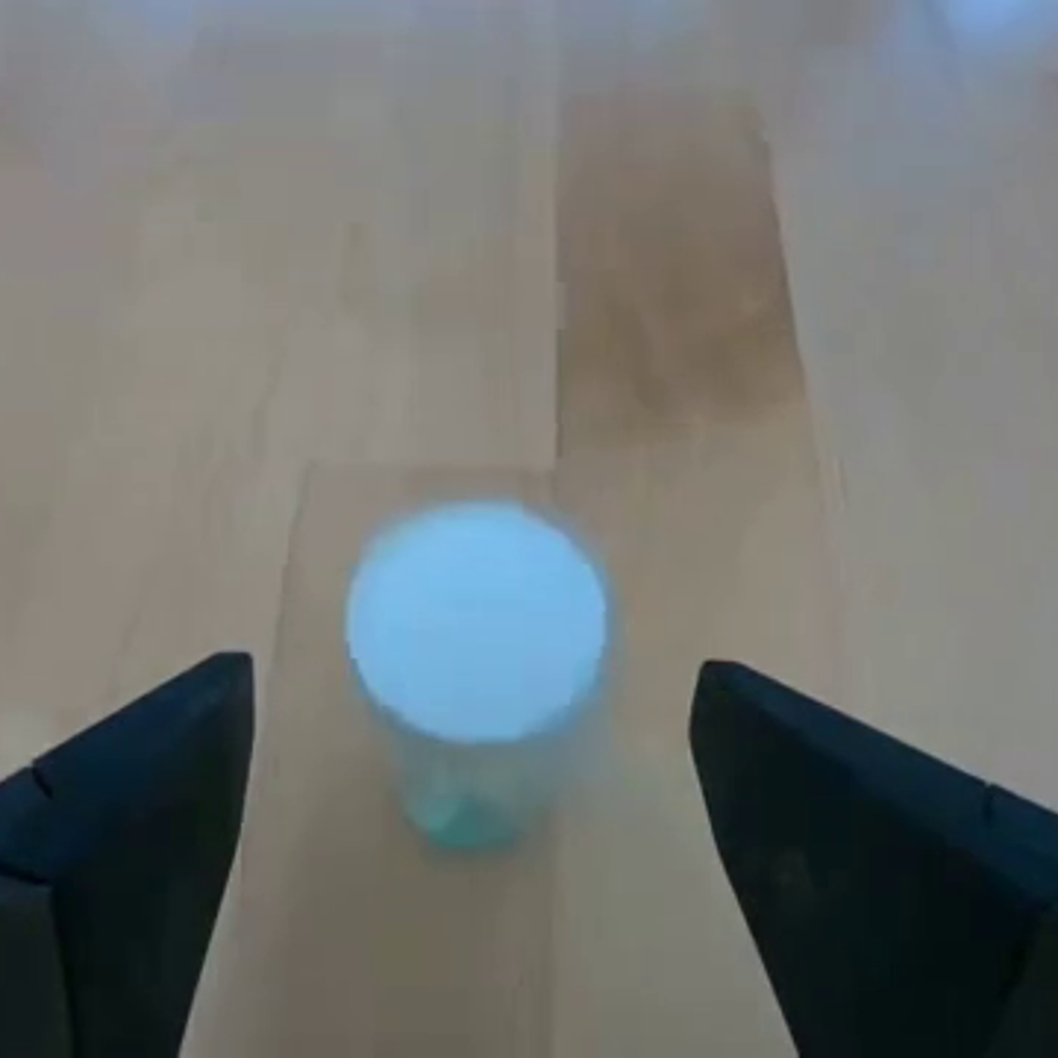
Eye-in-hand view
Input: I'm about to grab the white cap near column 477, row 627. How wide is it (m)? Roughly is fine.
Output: I'd put it at 0.03 metres.
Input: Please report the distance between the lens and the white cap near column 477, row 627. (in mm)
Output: It's about 97 millimetres away.
